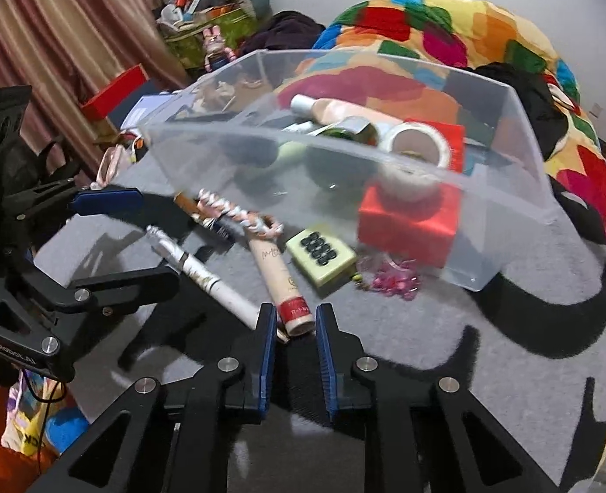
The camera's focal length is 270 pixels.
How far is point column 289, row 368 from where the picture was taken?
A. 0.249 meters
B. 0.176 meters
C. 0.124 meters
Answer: C
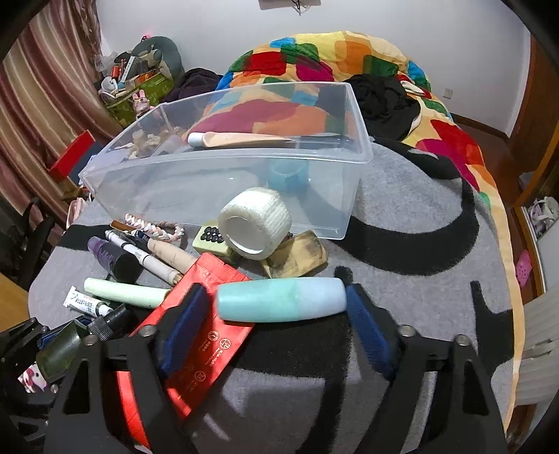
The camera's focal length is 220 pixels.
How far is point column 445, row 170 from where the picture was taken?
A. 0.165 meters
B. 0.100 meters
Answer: A
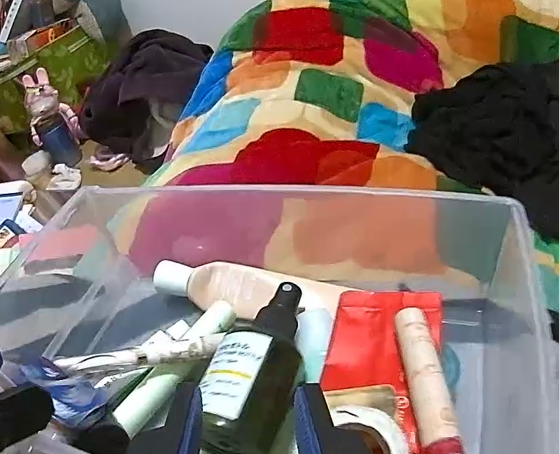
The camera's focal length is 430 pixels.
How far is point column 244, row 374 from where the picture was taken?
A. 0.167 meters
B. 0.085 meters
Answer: A
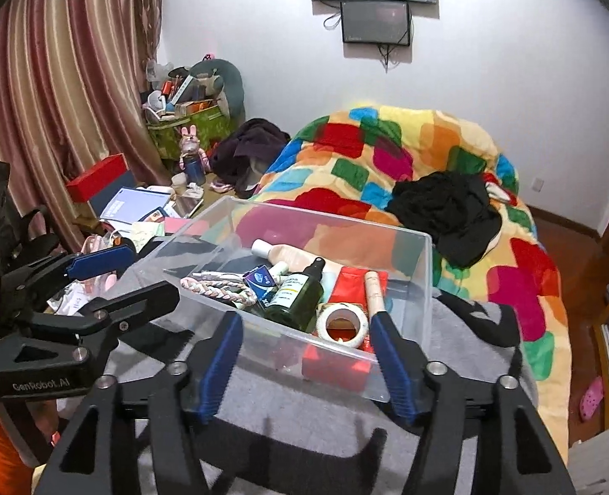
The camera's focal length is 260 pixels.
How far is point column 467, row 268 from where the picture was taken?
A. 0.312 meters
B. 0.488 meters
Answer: B
